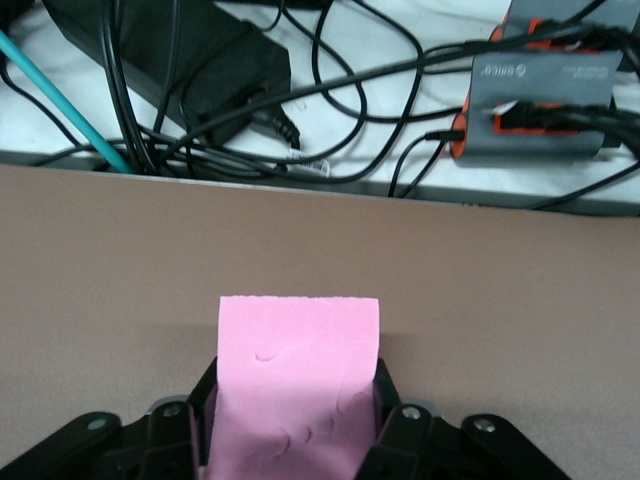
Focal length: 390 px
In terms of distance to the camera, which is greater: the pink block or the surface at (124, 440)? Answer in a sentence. Given the pink block and the surface at (124, 440), the farther one from the lens is the pink block.
